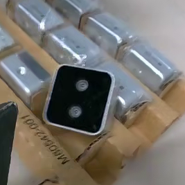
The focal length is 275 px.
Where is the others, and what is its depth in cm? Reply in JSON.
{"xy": [77, 98], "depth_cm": 17.3}
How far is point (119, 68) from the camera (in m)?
0.21
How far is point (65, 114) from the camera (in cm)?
17.2
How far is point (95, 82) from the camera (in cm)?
17.4
